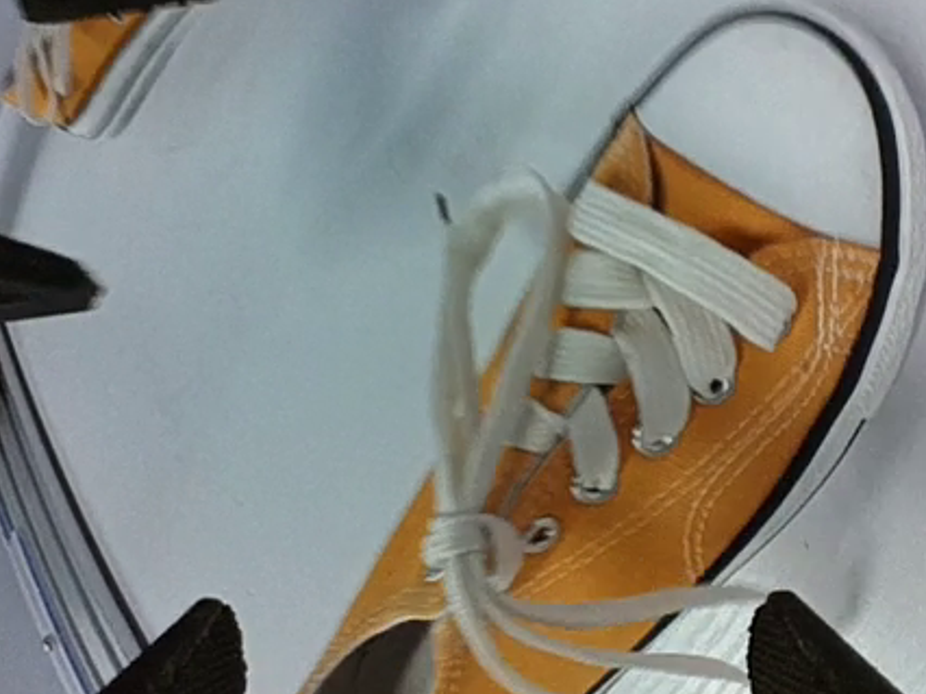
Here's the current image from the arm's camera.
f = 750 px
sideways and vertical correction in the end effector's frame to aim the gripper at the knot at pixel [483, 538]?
0.5 centimeters to the left / 2.5 centimeters down
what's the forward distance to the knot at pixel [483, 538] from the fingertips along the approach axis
approx. 4.1 centimeters
